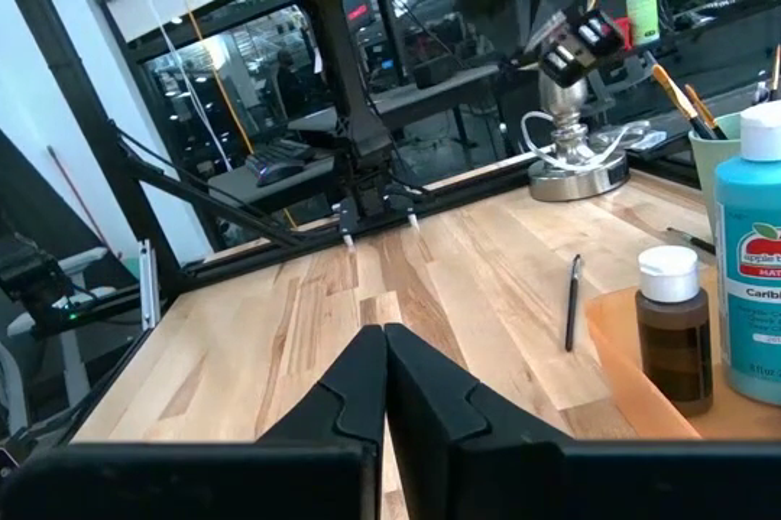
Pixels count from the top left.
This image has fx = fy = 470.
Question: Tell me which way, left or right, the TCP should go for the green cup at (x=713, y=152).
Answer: Right

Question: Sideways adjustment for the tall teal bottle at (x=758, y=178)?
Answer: Right: 7 inches

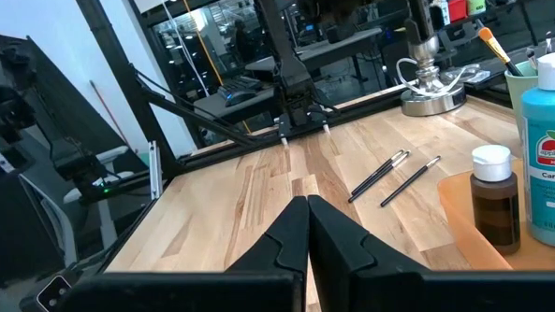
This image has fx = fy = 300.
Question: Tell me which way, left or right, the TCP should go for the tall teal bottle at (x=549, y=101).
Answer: Right

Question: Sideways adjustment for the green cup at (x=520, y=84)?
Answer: Right: 11 inches

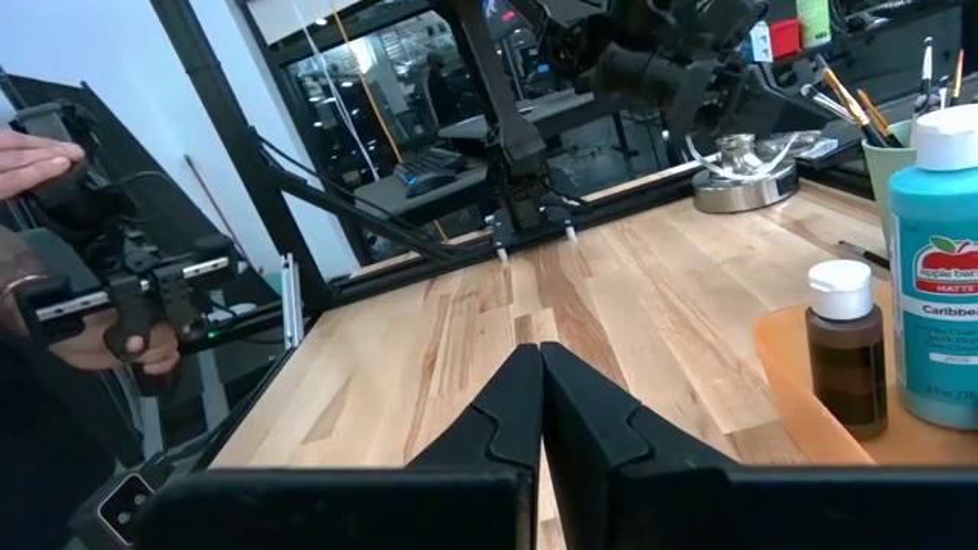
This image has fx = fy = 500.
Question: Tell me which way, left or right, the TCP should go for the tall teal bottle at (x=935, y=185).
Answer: Right

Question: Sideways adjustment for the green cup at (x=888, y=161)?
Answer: Right: 11 inches

